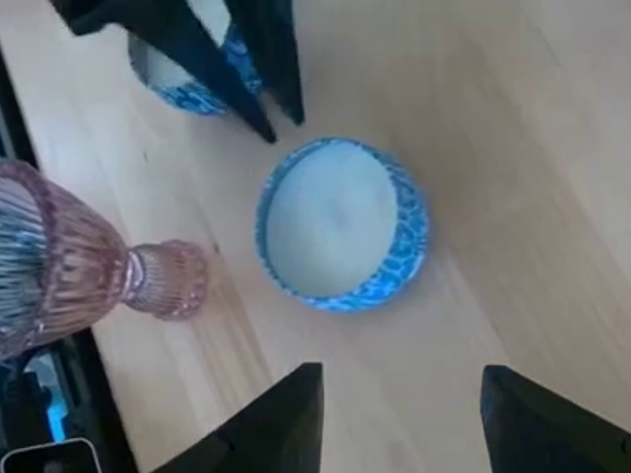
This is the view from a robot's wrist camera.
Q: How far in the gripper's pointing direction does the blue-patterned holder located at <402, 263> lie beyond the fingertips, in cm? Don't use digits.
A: eight centimetres
